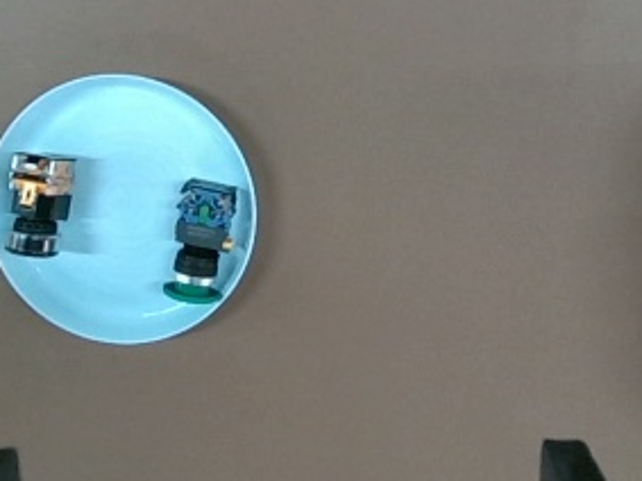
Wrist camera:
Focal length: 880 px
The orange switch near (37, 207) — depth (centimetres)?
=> approximately 56.7 centimetres
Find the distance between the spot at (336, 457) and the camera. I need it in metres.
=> approximately 0.639 metres
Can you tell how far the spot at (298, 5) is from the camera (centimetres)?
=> approximately 56.3 centimetres
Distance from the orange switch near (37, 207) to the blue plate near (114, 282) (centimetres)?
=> approximately 7.9 centimetres
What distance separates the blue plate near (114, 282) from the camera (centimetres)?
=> approximately 61.4 centimetres
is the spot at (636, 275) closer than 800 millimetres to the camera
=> yep
